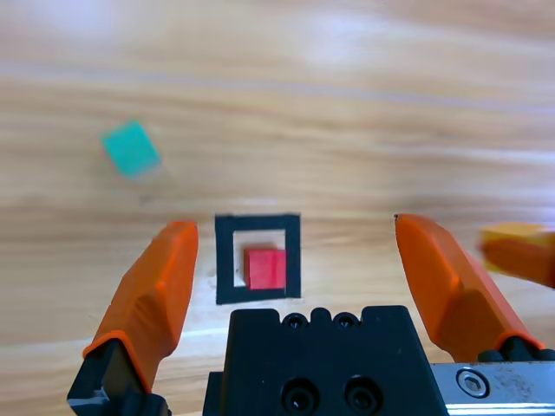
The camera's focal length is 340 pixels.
### What distance is the spot at [414, 108] from the camera at (inches)? Roughly is fine.
18

### The spot at [63, 113] is less than 20 inches from camera, true? Write 1 for yes and 0 for no.
1

### Where along the depth axis is the spot at [211, 144], counting from the camera (inches)? Roughly is fine.
15

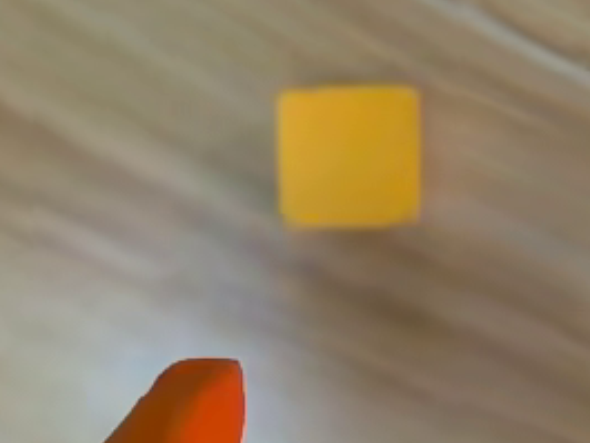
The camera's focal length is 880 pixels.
### What distance is the spot at [208, 330] from the camera at (inches)? Roughly is fine.
12

### The spot at [513, 301] is less than 8 inches from camera, true? Write 1 for yes and 0 for no.
0

### Where along the depth axis is the spot at [499, 406], counting from the camera (inches)? Roughly is fine.
11

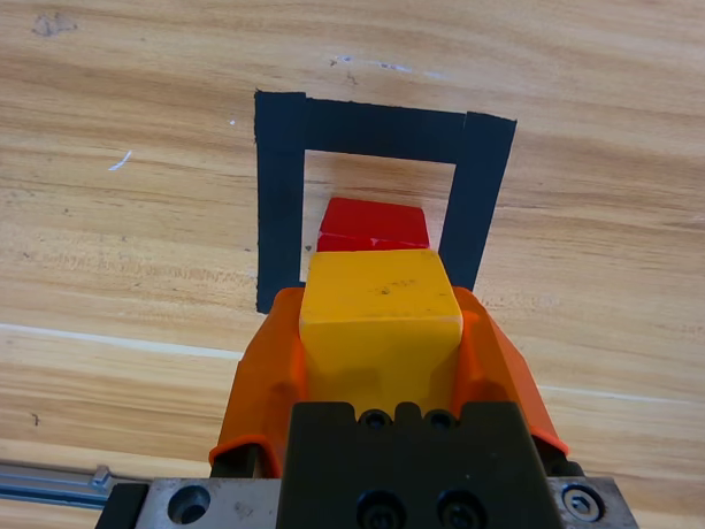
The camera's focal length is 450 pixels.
### What distance is the spot at [404, 183] from the camera at (inches)? Roughly is fine.
7

### The spot at [690, 527] is less than 6 inches from camera, true? Write 1 for yes and 0 for no.
0

### Where along the depth axis is the spot at [151, 191], counting from the camera (inches)? Roughly is fine.
8

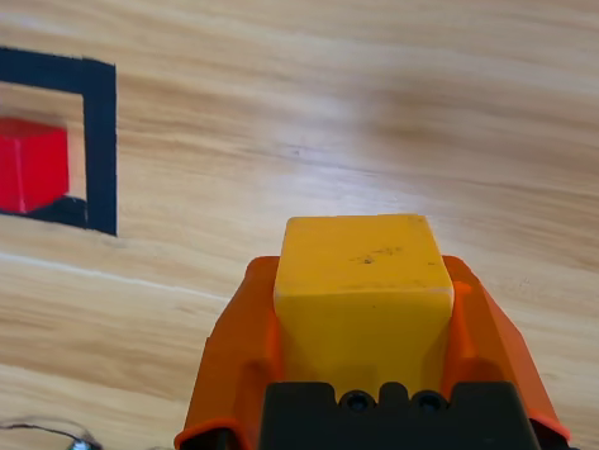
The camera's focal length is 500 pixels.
### What distance is the spot at [455, 426] from the camera at (inches)? Roughly is fine.
3

### The spot at [274, 301] is less than 3 inches from camera, true? Write 1 for yes and 0 for no.
0

### Where along the depth axis is the spot at [305, 14], counting from the camera (inches)? Roughly is fine.
10

